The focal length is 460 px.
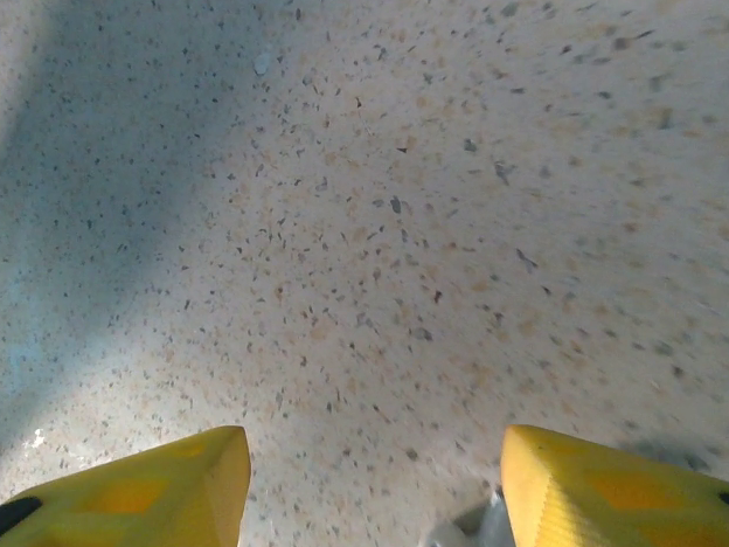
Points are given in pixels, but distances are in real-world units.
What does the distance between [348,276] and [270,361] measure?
4.5cm

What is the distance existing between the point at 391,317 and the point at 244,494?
0.065m

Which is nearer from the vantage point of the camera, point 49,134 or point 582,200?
point 582,200

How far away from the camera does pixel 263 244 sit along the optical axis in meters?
0.161

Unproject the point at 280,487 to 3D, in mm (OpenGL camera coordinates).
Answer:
(-30, -76, -161)

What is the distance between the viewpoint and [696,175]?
0.100 metres

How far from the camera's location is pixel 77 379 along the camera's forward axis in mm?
221

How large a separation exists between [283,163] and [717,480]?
13.8 cm

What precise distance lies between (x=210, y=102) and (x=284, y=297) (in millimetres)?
79

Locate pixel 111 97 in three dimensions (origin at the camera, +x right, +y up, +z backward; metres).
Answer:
(-0.111, 0.077, -0.200)

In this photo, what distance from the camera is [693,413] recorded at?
4.00 inches

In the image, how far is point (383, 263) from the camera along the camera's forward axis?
0.454ft

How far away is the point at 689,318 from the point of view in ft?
0.333

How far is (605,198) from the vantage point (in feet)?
0.357

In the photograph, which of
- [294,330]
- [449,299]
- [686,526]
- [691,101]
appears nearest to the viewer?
[686,526]

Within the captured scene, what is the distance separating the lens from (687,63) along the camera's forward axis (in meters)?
0.100

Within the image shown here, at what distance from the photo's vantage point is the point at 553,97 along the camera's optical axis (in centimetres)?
11.4

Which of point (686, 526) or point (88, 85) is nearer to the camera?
point (686, 526)

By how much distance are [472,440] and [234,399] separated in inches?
3.55

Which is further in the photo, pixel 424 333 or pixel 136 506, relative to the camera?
pixel 424 333

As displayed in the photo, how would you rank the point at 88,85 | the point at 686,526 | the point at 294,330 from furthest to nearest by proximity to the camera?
the point at 88,85 > the point at 294,330 > the point at 686,526

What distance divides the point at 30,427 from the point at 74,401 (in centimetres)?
4.8

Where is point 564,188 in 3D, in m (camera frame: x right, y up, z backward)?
(0.050, 0.021, -0.113)
